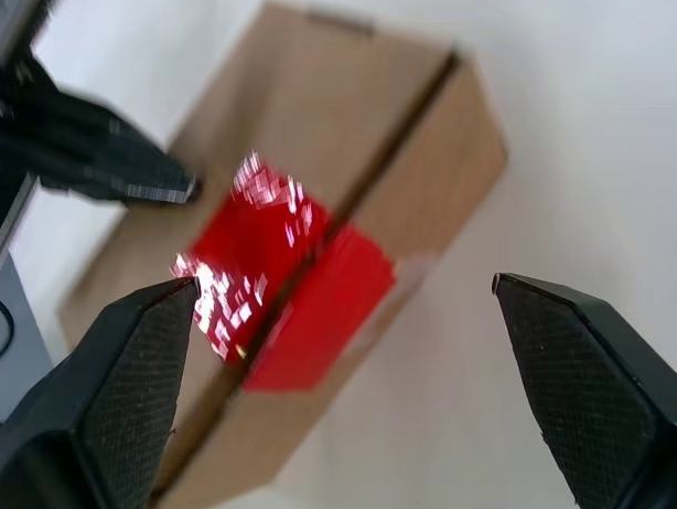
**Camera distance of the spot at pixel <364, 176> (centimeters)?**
10.8 cm

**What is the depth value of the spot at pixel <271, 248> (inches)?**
4.4 in

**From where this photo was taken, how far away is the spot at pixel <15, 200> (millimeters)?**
143 mm

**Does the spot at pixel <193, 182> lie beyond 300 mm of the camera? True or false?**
false

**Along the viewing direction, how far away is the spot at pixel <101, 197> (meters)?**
0.140 m

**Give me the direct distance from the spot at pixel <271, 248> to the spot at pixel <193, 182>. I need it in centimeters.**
3.9 cm

